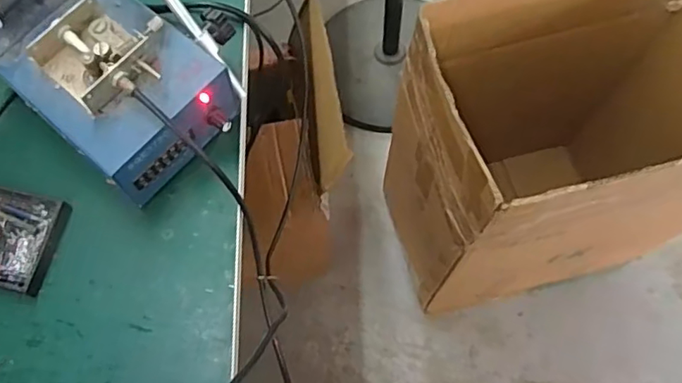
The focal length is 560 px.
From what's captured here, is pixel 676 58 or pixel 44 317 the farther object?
pixel 676 58

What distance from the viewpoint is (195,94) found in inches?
15.08

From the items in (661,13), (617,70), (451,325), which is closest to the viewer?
(661,13)

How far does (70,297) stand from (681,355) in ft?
3.636

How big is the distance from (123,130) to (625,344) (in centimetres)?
105.9

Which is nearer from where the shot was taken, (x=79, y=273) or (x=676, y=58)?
(x=79, y=273)

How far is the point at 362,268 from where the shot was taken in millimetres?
1169

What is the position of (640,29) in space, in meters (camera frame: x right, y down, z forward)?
(0.433, -0.241, 0.920)

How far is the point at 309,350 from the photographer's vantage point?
1.101 meters

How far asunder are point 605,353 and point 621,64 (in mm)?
527

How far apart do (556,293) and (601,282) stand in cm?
8.6

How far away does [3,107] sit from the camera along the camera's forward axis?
1.504 ft

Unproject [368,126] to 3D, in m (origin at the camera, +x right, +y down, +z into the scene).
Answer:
(0.052, -0.149, 1.318)

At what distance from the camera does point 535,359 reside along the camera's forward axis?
3.686ft

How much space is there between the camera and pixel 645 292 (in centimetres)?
116.0

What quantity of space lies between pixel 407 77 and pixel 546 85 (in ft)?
1.126

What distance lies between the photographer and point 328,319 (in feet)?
3.719

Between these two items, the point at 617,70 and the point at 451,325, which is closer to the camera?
the point at 617,70

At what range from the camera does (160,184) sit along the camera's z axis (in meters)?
0.414

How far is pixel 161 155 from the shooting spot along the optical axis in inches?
15.33

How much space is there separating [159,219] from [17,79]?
0.148 m

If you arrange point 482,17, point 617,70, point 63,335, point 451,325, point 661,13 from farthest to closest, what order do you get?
1. point 451,325
2. point 617,70
3. point 661,13
4. point 482,17
5. point 63,335

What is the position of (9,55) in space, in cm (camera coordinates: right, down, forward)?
(-25.3, -10.3, 39.5)
